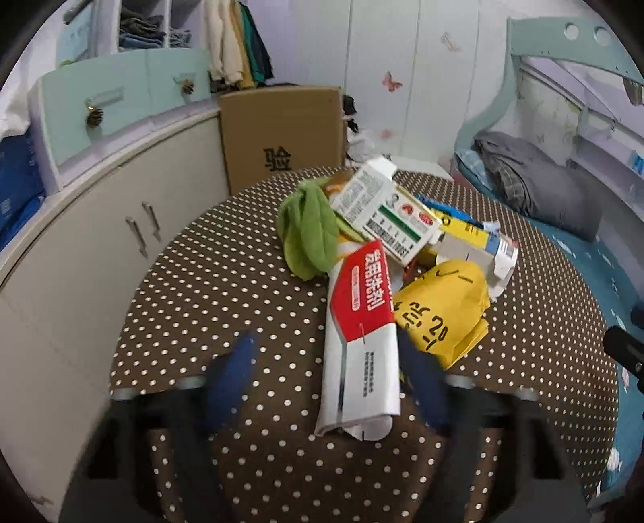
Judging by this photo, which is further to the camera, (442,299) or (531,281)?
(531,281)

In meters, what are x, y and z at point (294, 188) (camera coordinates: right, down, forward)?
(-0.041, -0.113, 0.337)

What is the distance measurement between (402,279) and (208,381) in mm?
167

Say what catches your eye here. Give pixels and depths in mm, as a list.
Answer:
- red-and-white carton [362,330]: 110 mm

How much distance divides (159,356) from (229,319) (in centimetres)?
6.4

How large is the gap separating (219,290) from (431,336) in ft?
0.541

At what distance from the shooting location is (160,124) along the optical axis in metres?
0.571

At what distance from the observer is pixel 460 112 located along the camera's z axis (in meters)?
1.182

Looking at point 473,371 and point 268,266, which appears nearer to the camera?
point 473,371

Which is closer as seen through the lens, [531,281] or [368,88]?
[531,281]

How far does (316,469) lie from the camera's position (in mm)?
102

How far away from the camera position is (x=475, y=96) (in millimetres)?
1075

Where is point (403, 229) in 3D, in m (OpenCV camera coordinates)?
(0.059, -0.029, 0.173)

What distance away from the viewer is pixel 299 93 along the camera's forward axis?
2.217 feet

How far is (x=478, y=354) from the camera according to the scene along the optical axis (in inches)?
6.05

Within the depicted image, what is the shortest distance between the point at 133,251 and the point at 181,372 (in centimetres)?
50.1

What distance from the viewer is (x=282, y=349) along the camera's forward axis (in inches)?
6.30

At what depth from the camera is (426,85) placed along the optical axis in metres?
1.109
